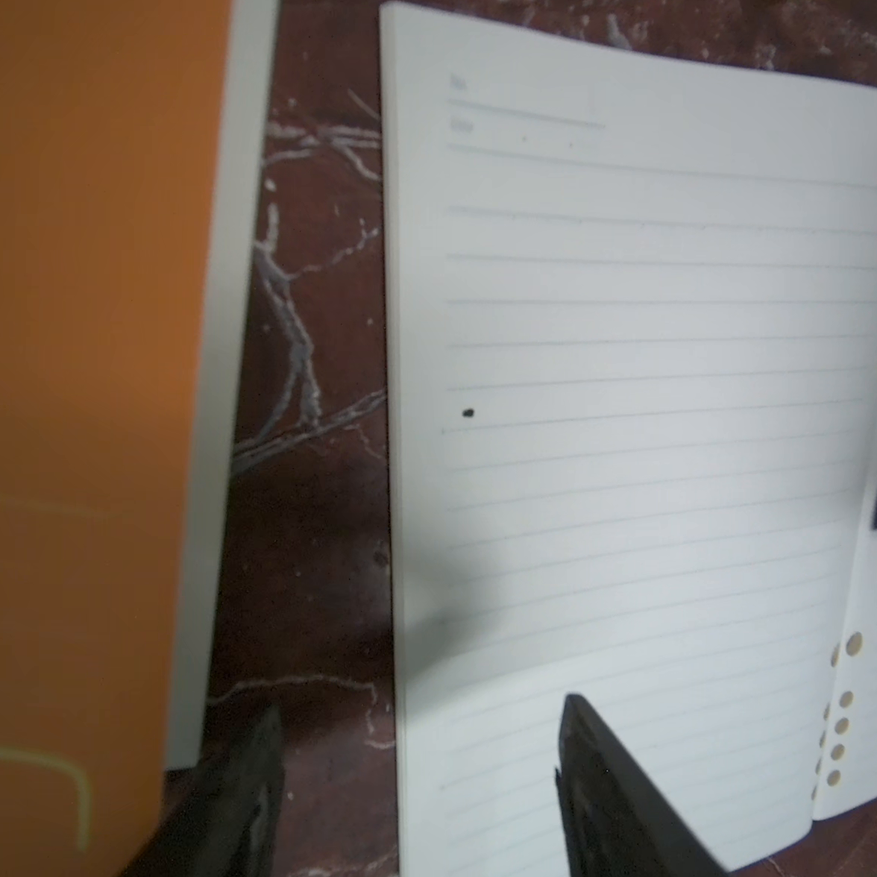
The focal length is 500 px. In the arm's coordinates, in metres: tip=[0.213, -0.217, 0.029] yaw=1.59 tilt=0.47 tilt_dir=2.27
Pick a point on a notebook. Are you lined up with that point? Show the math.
Notebook: pixel (741, 290)
Going straight down, the gripper lands at: (391, 665)
Error right in the image ≈ 0.093 m
Error up in the image ≈ 0.077 m
Image right, in the arm's axes = (cos(yaw), sin(yaw)) = (cos(1.59), sin(1.59)) = (-0.019, 1.000)
Image up, in the arm's axes = (-sin(yaw), cos(yaw)) = (-1.000, -0.019)
Move = error right × image right + error up × image up = 0.093 × (-0.019, 1.000) + 0.077 × (-1.000, -0.019) = (-0.079, 0.092) m
Target = tip + move = (0.213, -0.217) + (-0.079, 0.092) = (0.134, -0.125) m
Length of the move = √((-0.079)² + 0.092²) = 0.121 m
Lined up (within 0.02 m)? 0.121 ≥ 0.02, so no
